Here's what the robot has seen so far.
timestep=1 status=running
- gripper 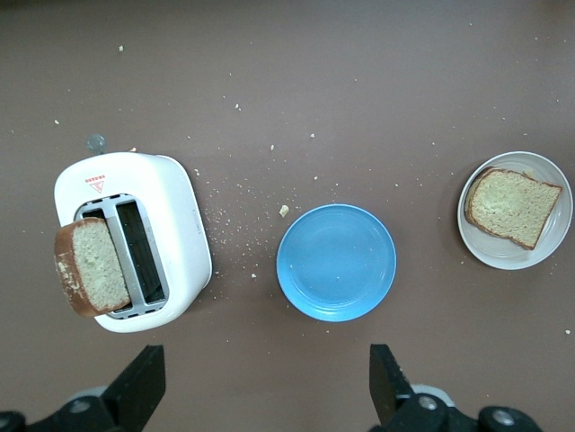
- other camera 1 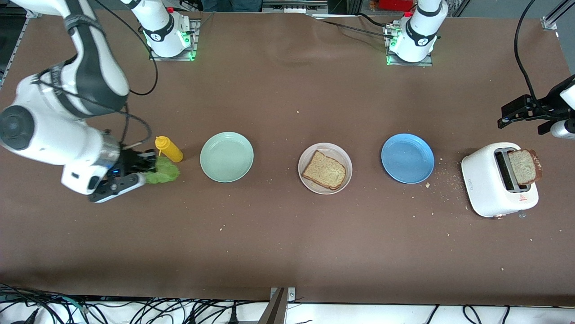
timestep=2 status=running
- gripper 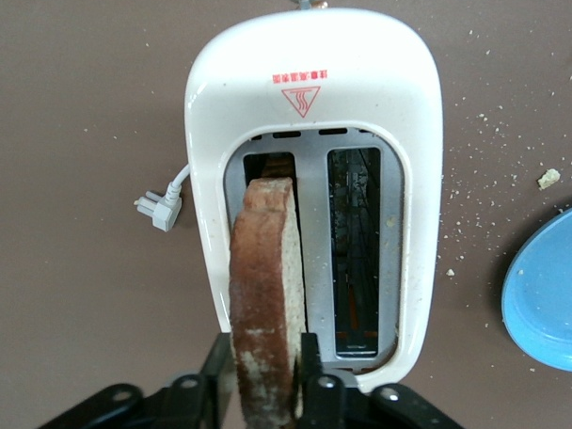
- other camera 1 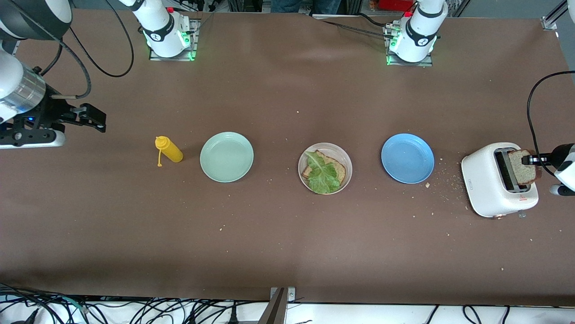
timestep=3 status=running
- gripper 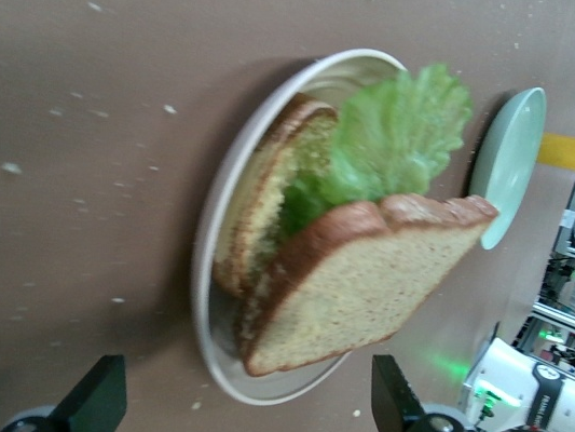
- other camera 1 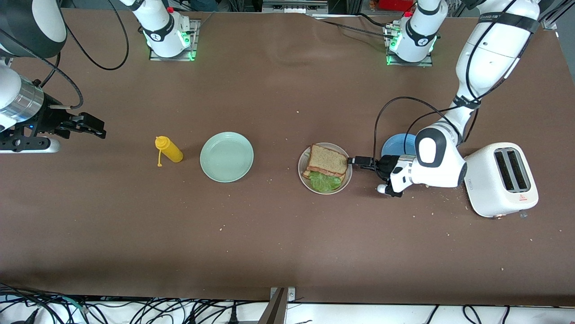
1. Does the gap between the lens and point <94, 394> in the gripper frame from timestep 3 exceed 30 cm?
No.
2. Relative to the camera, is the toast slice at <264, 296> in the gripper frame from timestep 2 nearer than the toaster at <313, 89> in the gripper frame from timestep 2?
Yes.
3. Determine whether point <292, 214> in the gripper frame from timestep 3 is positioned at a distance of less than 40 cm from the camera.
Yes.
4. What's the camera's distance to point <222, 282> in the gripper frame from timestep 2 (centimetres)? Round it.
20 cm.
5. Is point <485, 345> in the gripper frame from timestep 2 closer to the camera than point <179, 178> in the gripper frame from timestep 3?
No.
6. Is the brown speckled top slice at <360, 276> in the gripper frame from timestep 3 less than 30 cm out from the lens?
Yes.
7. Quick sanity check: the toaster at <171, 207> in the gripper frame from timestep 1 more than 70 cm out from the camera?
No.
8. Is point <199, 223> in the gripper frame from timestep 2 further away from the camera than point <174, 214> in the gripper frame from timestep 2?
No.
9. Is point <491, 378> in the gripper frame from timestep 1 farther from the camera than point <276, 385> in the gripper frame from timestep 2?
Yes.
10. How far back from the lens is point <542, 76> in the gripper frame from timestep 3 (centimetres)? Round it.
58 cm.
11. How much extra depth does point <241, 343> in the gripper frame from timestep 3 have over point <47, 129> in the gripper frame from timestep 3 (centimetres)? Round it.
5 cm.
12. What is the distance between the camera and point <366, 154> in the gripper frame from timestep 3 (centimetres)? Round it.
18 cm.
